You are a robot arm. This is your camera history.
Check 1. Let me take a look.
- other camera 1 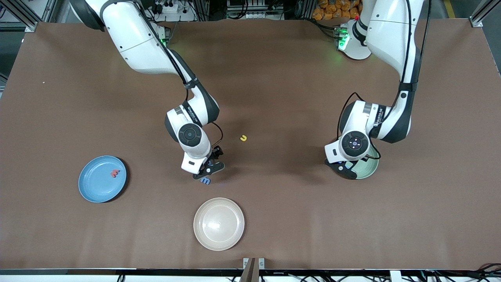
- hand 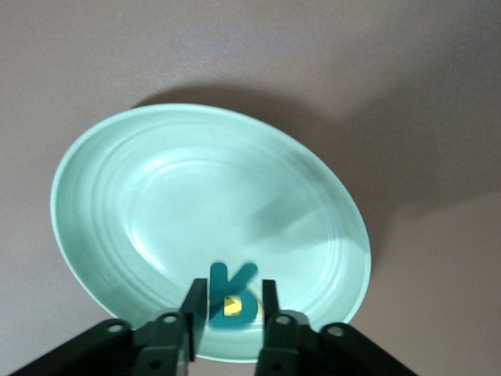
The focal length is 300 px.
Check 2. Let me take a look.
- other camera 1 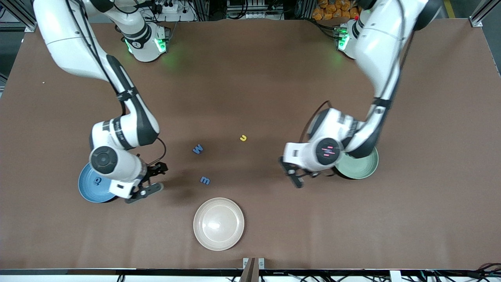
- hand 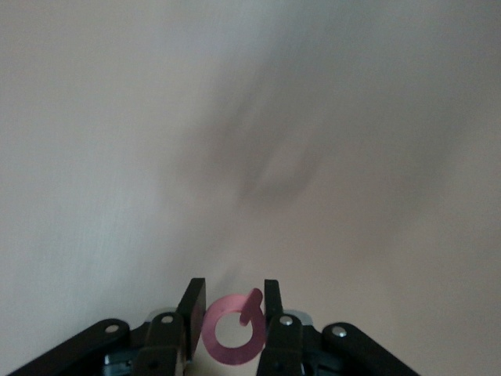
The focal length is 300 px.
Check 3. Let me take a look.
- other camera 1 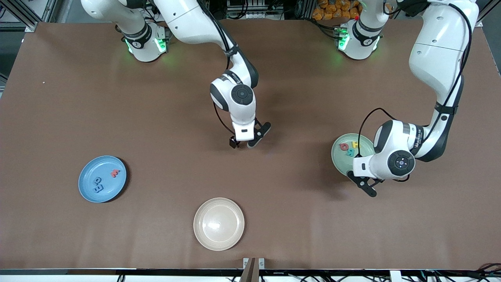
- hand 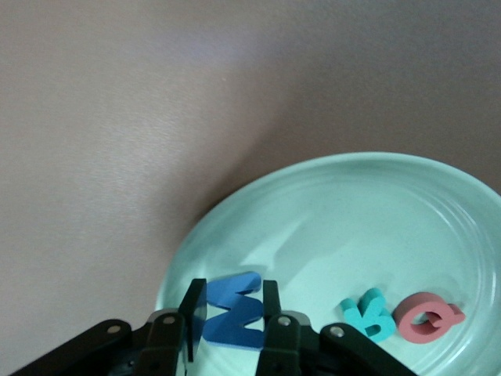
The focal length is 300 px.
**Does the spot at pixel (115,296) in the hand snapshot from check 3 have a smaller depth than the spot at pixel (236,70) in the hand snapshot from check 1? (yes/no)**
no

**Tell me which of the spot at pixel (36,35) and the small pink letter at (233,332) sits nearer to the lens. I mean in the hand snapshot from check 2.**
the spot at pixel (36,35)

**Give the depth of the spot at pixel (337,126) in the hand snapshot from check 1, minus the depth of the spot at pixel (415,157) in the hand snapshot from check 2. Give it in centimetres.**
-8.0 cm

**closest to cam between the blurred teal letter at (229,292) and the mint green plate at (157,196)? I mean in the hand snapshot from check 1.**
the blurred teal letter

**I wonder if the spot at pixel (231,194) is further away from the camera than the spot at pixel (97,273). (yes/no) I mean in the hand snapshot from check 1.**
no

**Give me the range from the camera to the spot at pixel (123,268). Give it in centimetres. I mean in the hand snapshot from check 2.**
22.6 cm

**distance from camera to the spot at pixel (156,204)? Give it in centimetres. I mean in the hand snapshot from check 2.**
21.9 cm

